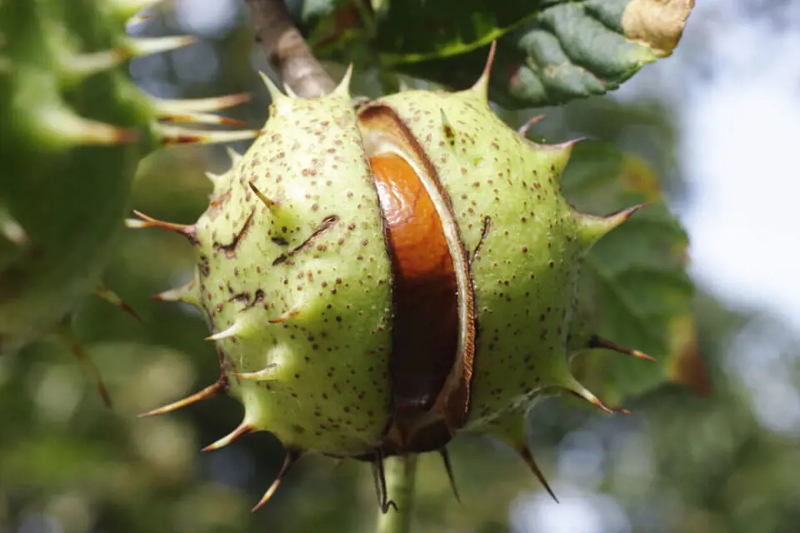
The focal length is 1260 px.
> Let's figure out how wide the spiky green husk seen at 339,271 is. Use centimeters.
Around 5.7 centimeters, I'd say.
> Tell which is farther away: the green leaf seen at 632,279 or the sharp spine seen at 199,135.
The green leaf, it's more distant.
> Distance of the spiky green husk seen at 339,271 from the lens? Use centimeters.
Maybe 14.9 centimeters.
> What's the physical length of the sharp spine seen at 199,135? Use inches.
Maybe 0.5 inches.
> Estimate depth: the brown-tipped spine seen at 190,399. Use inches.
I'd estimate 6.2 inches.
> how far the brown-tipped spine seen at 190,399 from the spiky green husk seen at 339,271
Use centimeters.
2.7 centimeters
